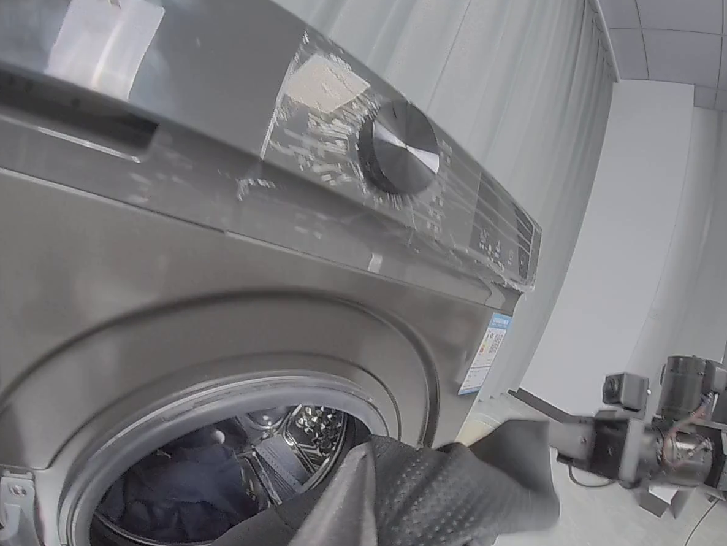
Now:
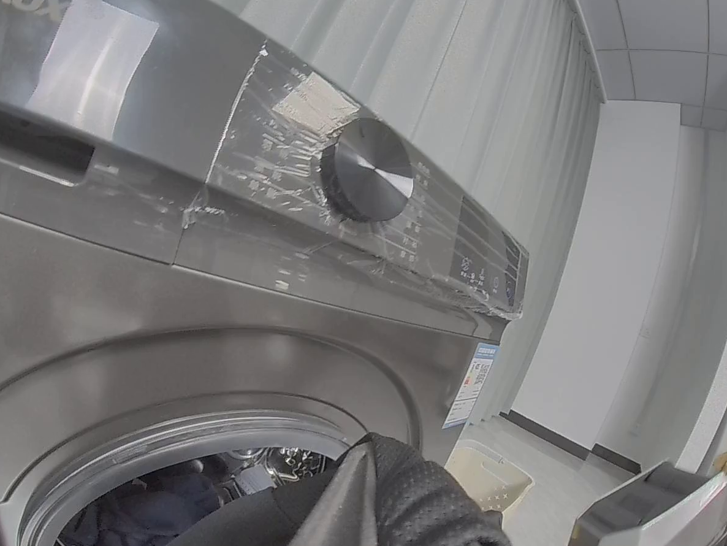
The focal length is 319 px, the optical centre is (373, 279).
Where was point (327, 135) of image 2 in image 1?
[362, 115]
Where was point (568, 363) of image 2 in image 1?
[577, 342]
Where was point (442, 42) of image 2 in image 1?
[455, 19]
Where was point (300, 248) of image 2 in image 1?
[339, 219]
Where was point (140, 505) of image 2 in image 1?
[165, 475]
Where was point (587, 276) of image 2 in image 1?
[597, 256]
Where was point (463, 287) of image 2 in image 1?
[481, 258]
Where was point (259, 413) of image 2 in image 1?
[296, 373]
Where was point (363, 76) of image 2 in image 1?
[377, 52]
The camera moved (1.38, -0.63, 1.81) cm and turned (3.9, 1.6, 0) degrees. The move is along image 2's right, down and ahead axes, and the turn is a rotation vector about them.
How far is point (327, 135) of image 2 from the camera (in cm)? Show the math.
In image 1: (362, 115)
Lens distortion: too large to triangulate
Estimated depth ≈ 16.4 cm
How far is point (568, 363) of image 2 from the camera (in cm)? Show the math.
In image 1: (577, 342)
Lens distortion: too large to triangulate
Estimated depth ≈ 214.5 cm
